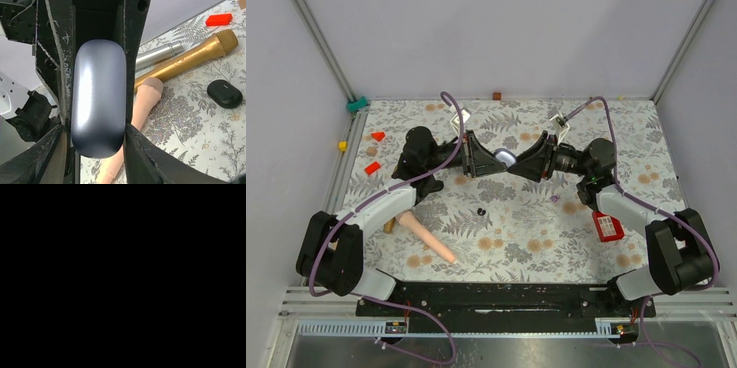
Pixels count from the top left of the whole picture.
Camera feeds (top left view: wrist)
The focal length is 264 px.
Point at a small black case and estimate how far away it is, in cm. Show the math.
Location: (224, 94)
Endpoints: (210, 83), (238, 105)
Size in pixels = √((238 − 210)² + (105 − 83)²) = 36 px
Real size ≈ 6.0 cm
Distance = focal length × real size ÷ size in pixels = 264 × 6.0 ÷ 36 = 44.0 cm
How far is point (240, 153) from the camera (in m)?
0.37
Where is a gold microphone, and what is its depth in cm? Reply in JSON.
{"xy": [194, 55], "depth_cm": 51.8}
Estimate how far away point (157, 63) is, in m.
0.62
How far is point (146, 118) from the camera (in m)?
0.52
